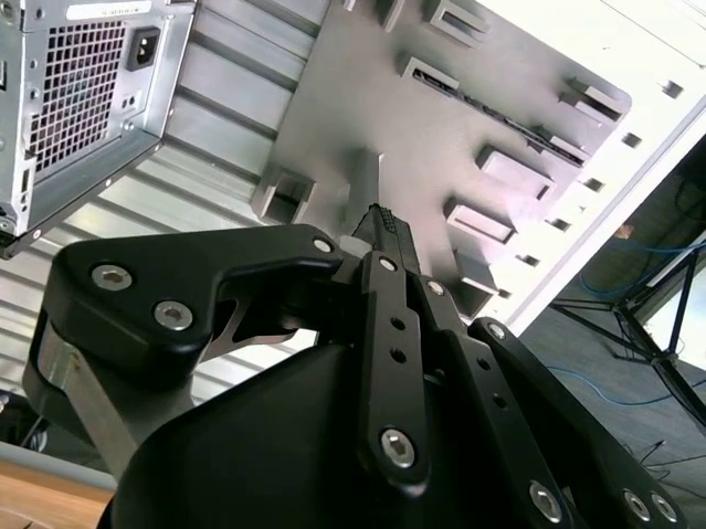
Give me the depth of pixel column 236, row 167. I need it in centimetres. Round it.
around 35cm
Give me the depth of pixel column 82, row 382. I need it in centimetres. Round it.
around 8cm
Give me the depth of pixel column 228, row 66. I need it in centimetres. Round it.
around 31cm
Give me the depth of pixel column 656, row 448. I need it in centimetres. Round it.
around 182cm
